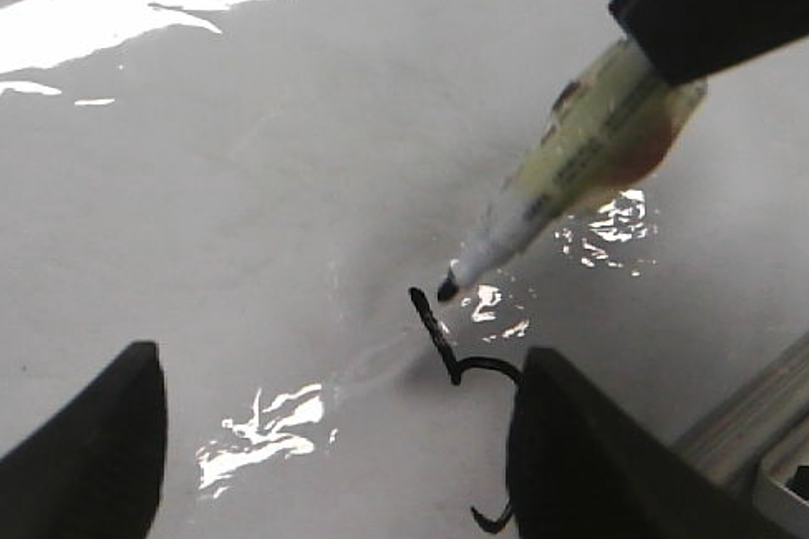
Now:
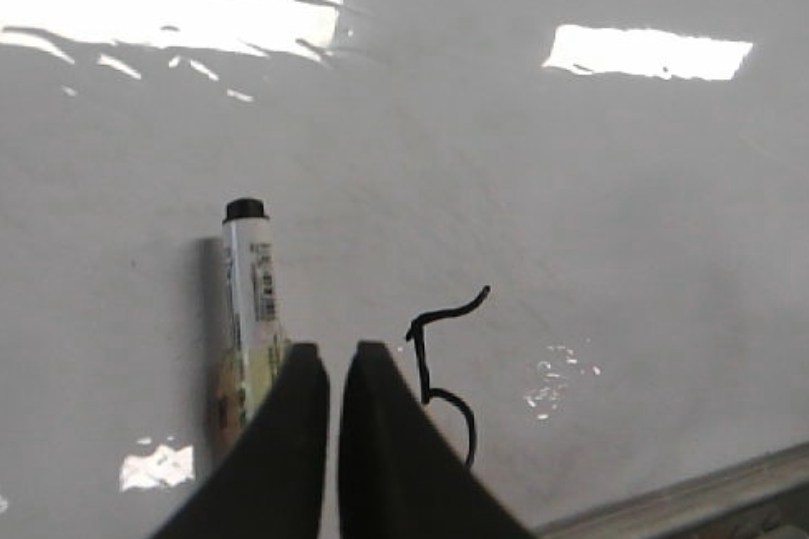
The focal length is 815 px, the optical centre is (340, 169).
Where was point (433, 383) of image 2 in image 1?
[460, 355]
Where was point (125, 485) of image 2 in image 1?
out of view
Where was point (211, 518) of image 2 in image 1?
on the gripper
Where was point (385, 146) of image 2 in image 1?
[305, 94]
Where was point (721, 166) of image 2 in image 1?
out of view
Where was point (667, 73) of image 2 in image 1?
out of view
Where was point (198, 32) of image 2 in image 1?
[12, 44]
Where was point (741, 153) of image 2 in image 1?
out of view
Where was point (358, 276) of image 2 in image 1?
[324, 262]
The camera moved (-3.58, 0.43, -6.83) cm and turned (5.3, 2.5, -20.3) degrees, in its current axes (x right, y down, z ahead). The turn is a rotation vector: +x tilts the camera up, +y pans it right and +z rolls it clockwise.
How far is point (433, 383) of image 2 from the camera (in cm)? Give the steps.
Same point in image 1: (460, 355)
Lens distortion: small
Corrected for the turn = (460, 355) rotated by (-5.3, -2.5, 20.3) degrees = (340, 459)
Disparity in x = 340 - 433 = -93 px
Pixels from centre = 340 - 340 = 0 px
Depth = (focal length * move right - pixels from centre * move ahead) / disparity = (815 * (-3.58) - 0 * (-6.83)) / (-93) = (-2917.7 - 0) / (-93) = -2917.7 / (-93) = 31.4 cm
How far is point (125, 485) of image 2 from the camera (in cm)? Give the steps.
Same point in image 1: out of view, so can't triangulate
Estimated depth ~ 25.0 cm
